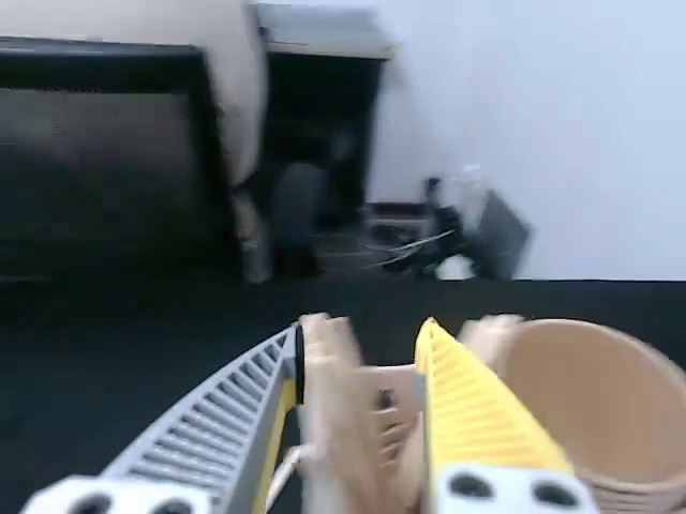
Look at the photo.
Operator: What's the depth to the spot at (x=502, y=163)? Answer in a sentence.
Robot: Looking through the camera, the spot at (x=502, y=163) is about 1237 mm away.
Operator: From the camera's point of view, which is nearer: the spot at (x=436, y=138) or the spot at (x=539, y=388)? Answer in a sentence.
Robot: Checking the spot at (x=436, y=138) against the spot at (x=539, y=388), the one with less depth is the spot at (x=539, y=388).
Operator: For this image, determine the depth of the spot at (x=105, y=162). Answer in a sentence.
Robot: The distance from the camera to the spot at (x=105, y=162) is 484 mm.
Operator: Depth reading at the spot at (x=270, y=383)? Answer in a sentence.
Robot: From the lens, the spot at (x=270, y=383) is about 104 mm away.
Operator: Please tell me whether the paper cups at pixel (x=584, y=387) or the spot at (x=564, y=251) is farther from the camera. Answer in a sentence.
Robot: Of the paper cups at pixel (x=584, y=387) and the spot at (x=564, y=251), the one with the larger depth is the spot at (x=564, y=251).
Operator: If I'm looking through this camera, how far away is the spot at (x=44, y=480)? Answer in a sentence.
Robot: The spot at (x=44, y=480) lies at roughly 311 mm from the camera.
